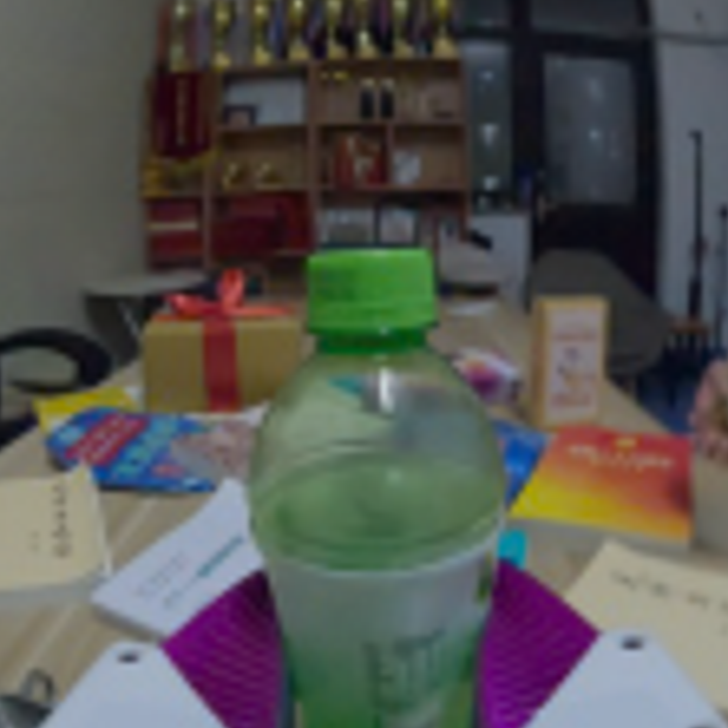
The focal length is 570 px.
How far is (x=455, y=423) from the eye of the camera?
98 mm

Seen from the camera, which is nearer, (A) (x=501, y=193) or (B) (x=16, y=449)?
(B) (x=16, y=449)

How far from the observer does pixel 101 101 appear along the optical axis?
2.347 meters

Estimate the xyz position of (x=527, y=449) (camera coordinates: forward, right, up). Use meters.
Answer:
(0.548, 0.161, -0.086)

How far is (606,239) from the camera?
307.9 centimetres

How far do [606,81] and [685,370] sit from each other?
1771 millimetres

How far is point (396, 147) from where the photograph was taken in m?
2.883

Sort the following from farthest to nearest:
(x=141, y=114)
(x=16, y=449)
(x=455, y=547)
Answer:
(x=141, y=114)
(x=16, y=449)
(x=455, y=547)

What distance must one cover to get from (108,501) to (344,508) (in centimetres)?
47.7

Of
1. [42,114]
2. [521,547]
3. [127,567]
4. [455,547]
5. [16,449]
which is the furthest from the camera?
[42,114]

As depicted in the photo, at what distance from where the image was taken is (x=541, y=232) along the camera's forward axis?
10.171 feet

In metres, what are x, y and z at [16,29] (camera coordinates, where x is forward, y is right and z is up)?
(1.617, -1.373, 1.265)

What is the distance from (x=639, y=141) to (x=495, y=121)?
89.2cm

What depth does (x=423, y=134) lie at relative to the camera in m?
2.879

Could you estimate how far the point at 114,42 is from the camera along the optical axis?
92.48 inches

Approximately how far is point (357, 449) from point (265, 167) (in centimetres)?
307.6

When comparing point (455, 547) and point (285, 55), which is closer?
point (455, 547)

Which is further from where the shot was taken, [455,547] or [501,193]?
[501,193]

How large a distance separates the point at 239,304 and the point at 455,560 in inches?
27.99

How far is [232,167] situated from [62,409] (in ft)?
8.277

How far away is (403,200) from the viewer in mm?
2951

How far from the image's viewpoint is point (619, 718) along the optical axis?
7.1cm

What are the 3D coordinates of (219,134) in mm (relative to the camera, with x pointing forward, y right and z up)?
(2857, -791, 1230)
